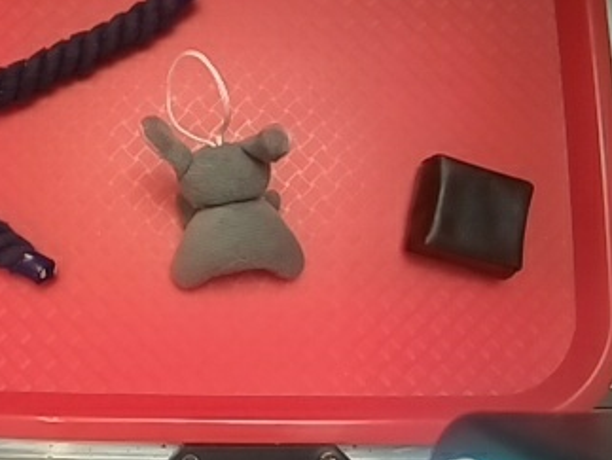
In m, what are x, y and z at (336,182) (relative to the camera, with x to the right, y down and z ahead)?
(0.015, -0.022, 0.305)

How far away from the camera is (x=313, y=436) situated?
10.87 inches

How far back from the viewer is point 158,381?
0.277 meters

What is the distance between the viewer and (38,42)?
0.943 ft

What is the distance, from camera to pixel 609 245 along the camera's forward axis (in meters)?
0.312

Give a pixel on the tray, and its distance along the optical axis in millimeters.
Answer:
(163, 375), 278 millimeters

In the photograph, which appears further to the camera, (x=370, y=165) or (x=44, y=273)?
(x=370, y=165)

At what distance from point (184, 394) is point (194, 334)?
0.028m

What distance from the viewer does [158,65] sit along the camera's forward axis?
29.6 centimetres

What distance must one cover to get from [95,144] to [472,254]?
180 millimetres

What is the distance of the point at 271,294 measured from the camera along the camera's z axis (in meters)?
0.292

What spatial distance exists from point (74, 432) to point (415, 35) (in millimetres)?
247

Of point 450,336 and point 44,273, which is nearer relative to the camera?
point 44,273

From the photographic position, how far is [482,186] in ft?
0.985

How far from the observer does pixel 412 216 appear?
0.309 meters

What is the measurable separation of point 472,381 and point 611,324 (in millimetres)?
67

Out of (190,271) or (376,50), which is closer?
(190,271)

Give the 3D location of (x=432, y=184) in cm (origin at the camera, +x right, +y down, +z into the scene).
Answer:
(5.7, -2.0, 29.8)
